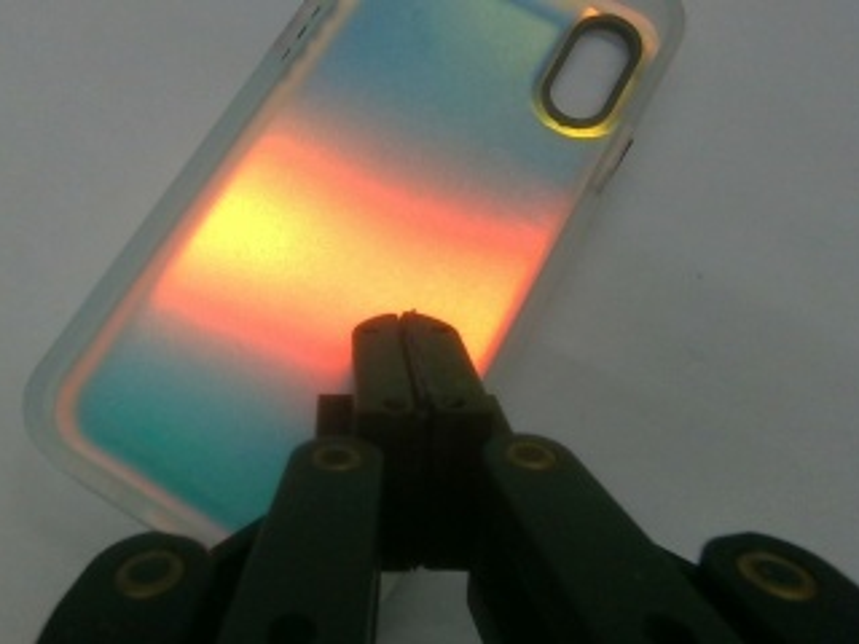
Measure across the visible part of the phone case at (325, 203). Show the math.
Real span ~ 7.7 cm
Edges: (218, 125), (504, 334)
Apparent span = sqrt((504 - 218)**2 + (334 - 125)**2) = 354 px
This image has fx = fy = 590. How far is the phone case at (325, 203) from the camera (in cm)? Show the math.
Distance = focal length * real span / apparent span = 590 * 7.7 / 354 = 12.8 cm
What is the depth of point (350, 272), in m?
0.120
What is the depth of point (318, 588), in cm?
4.8
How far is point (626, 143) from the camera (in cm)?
13.0
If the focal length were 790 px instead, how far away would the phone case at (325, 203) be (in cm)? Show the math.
Distance = focal length * real span / apparent span = 790 * 7.7 / 354 = 17.2 cm
